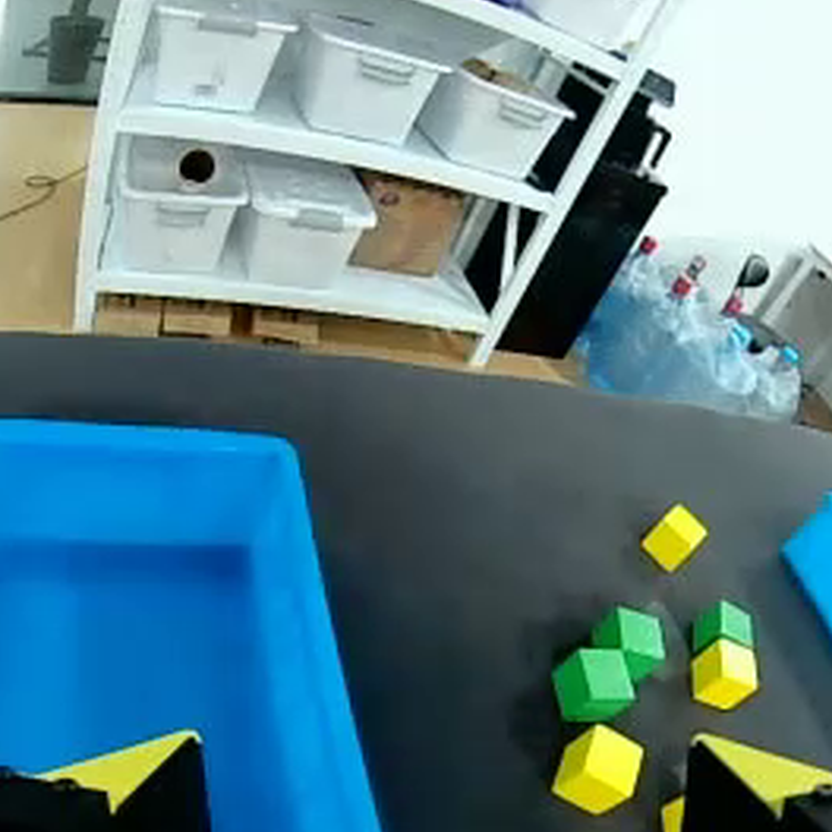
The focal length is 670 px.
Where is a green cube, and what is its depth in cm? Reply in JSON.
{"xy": [590, 685], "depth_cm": 32.8}
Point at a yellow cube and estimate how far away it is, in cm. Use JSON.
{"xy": [597, 764], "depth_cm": 29.5}
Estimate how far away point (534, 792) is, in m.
0.305
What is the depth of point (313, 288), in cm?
157.5
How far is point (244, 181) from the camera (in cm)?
135.4
